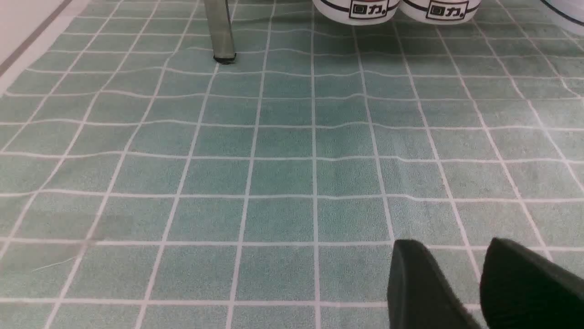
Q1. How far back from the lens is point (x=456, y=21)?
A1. 0.335 m.

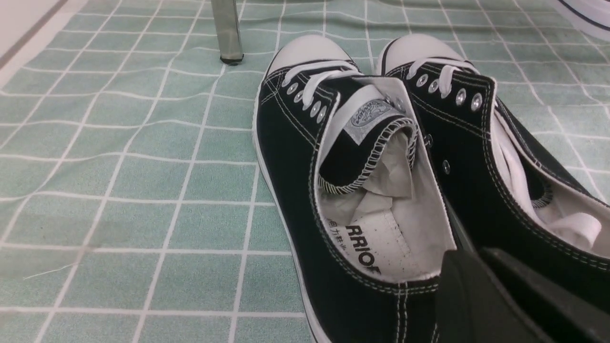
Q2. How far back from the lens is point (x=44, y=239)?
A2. 0.270 m.

